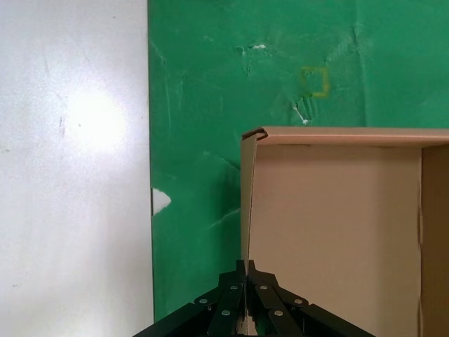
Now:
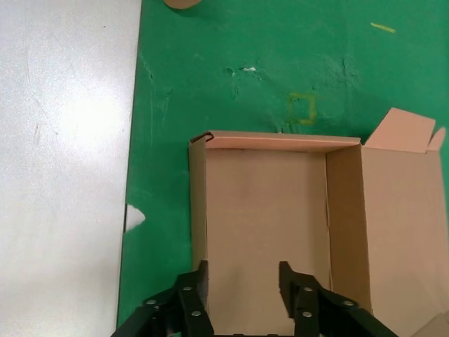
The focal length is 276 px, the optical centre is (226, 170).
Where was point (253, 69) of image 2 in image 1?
[263, 46]
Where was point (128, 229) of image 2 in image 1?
[155, 213]
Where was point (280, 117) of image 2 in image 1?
[294, 92]
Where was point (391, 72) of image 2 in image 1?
[405, 37]
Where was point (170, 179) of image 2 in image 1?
[191, 161]
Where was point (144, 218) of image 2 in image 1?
[170, 201]
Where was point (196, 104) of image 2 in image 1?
[209, 86]
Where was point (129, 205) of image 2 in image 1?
[154, 189]
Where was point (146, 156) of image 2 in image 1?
[167, 140]
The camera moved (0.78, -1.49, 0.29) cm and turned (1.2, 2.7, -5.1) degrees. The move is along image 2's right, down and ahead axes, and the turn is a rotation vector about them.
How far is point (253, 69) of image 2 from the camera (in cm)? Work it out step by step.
Same point in image 1: (263, 46)
Lens distortion: small
Corrected for the turn = (263, 46) rotated by (-1.2, -2.7, 5.1) degrees = (260, 57)
Parallax in y = 57 - 69 = -12 px
Pixels from centre = 57 - 170 = -113 px
Depth = (focal length × move down - pixels from centre × move ahead) / parallax = (276 × (-1.49) - (-113) × 0.29) / (-12) = (-411.24 - (-32.77)) / (-12) = -378.47 / (-12) = 31.5 cm
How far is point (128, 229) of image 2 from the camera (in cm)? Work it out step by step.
Same point in image 1: (155, 213)
Lens distortion: small
Corrected for the turn = (155, 213) rotated by (-1.2, -2.7, 5.1) degrees = (137, 212)
Parallax in y = 212 - 229 = -17 px
Pixels from centre = 212 - 170 = 42 px
Depth = (focal length × move down - pixels from centre × move ahead) / parallax = (276 × (-1.49) - 42 × 0.29) / (-17) = (-411.24 - 12.18) / (-17) = -423.42 / (-17) = 24.9 cm
